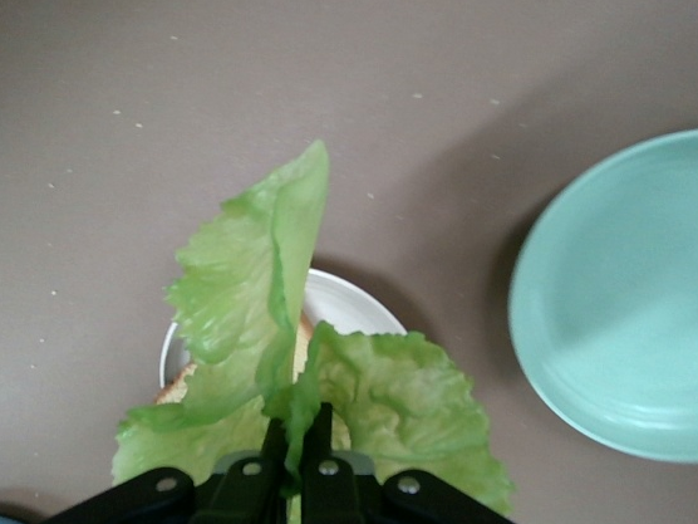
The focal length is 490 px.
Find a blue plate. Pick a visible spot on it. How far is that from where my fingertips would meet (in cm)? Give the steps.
Where the fingertips would meet: pixel (304, 433), depth ~ 16.4 cm
Blue plate: pixel (623, 294), depth ~ 29.8 cm
Ahead = object depth - fingertip depth = 29.8 - 16.4 = 13.4 cm
Right of the fingertips ~ 18.7 cm
Down from the fingertips ~ -3.6 cm
Total distance = sqrt(ahead**2 + right**2 + down**2) = sqrt(13.4**2 + 18.7**2 + (-3.6)**2) = 23.3 cm
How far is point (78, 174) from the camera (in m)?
0.367
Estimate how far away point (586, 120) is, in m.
0.285
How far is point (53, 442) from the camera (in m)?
0.437
